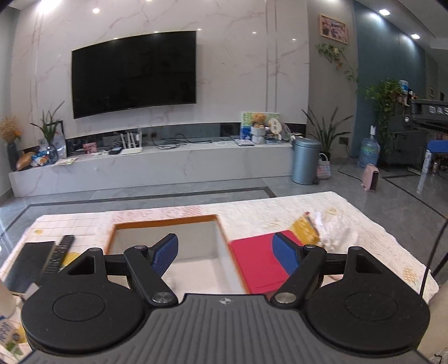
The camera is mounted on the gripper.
Q1. Can u tell how long the blue bin at (305, 161) is
A) 304.3cm B) 41.6cm C) 80.8cm D) 156.8cm
A1. B)

Q2. Depth estimate for the blue bin at (305, 161), please.
A) 85.1cm B) 170.7cm
A2. B)

Q3. Straight-line distance, the cloth-covered table at (252, 210) to the wall television at (134, 73)?
A) 155.9cm B) 102.4cm
A3. A)

